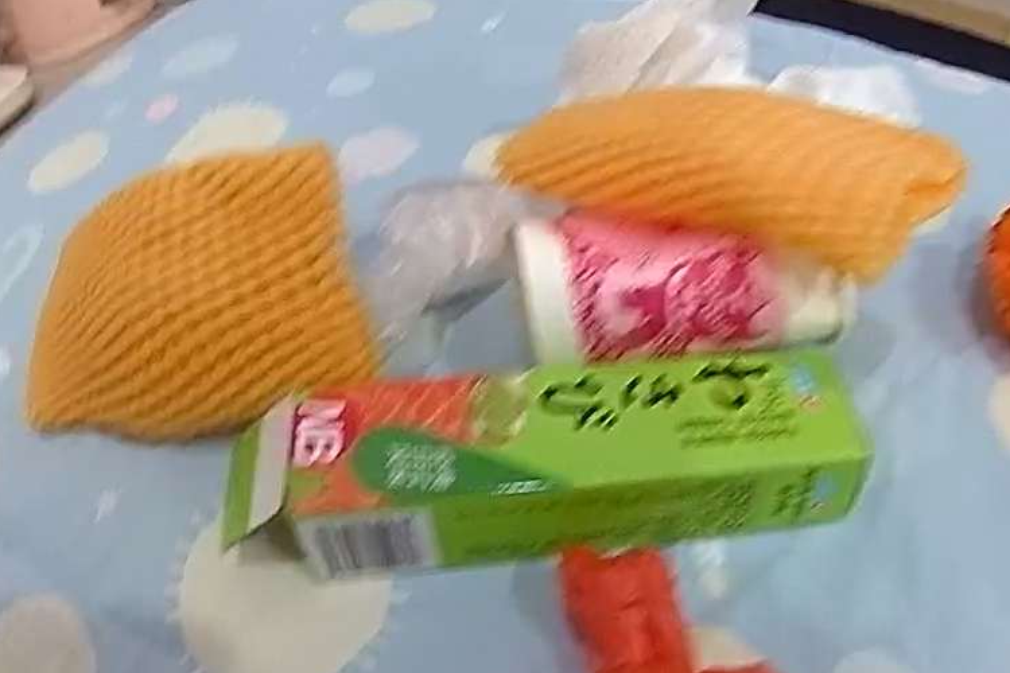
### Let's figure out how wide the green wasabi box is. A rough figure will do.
47 millimeters.

